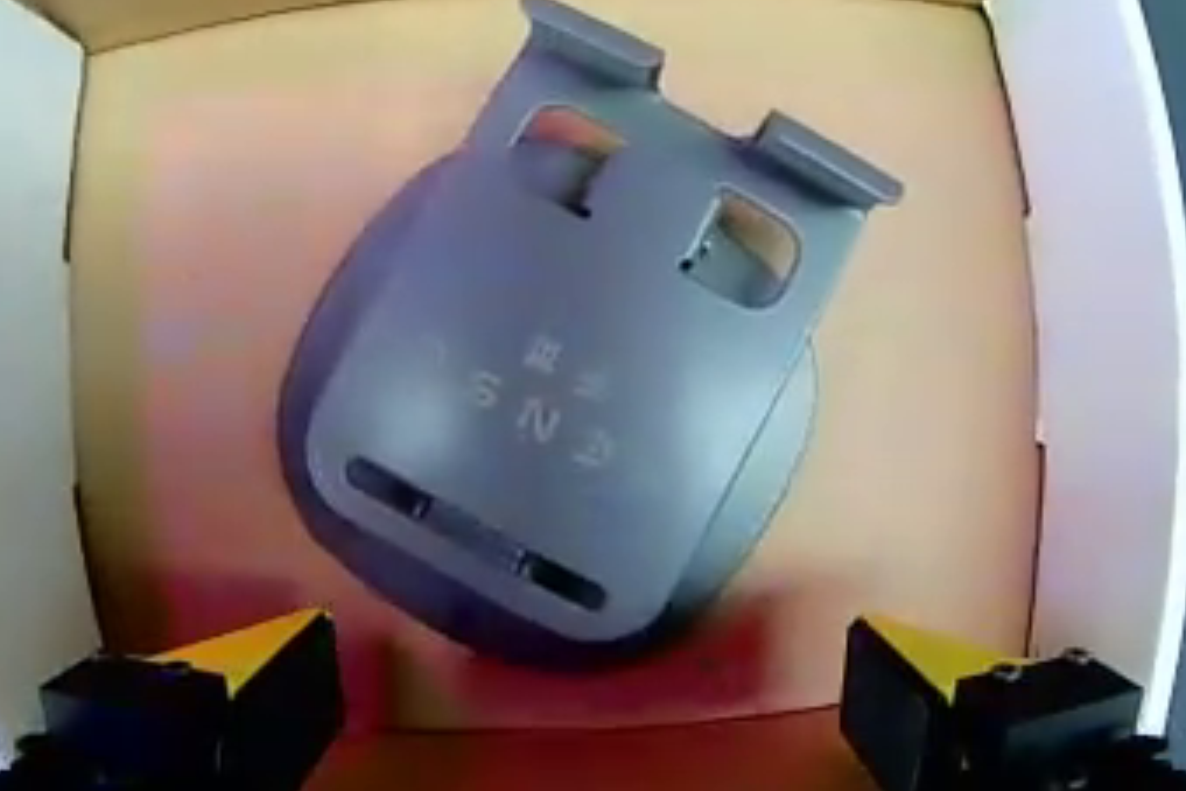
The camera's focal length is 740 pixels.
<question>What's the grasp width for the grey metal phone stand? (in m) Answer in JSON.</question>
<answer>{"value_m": 0.081}</answer>
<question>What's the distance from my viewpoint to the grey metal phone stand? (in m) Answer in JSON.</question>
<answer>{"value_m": 0.100}</answer>
